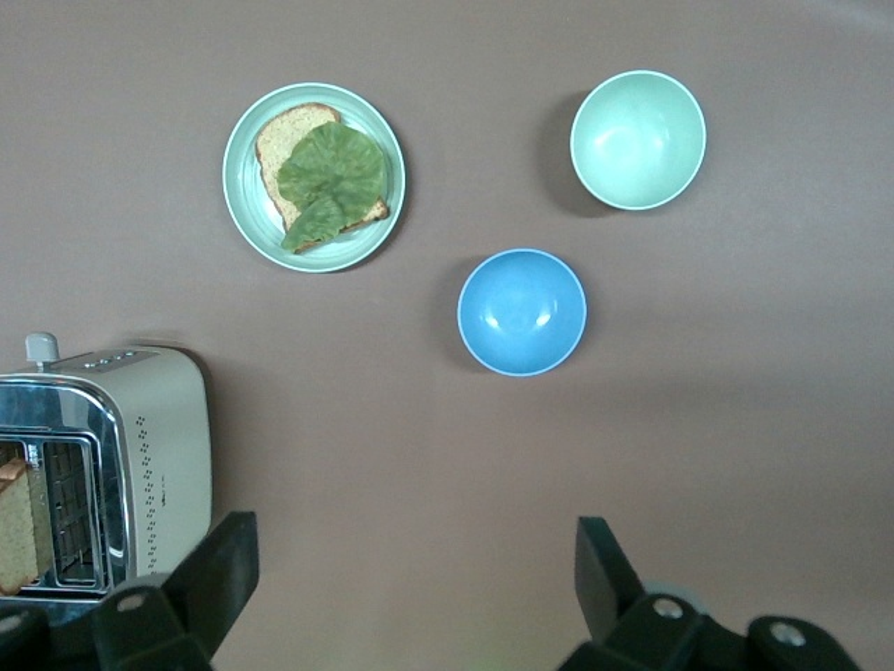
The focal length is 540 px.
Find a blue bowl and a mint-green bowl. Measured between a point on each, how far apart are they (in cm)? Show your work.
Blue bowl: pixel (523, 301), depth ≈ 61.8 cm
Mint-green bowl: pixel (637, 129), depth ≈ 57.9 cm
Difference in the image plane ≈ 21.7 cm
Depth difference = 61.8 - 57.9 = 3.9 cm
Straight-line distance = sqrt(difference in the image plane^2 + depth difference^2) = sqrt(21.7^2 + 3.9^2) = 22.0 cm
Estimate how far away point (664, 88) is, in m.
0.542
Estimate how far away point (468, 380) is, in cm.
64.0
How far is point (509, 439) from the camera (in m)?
0.649
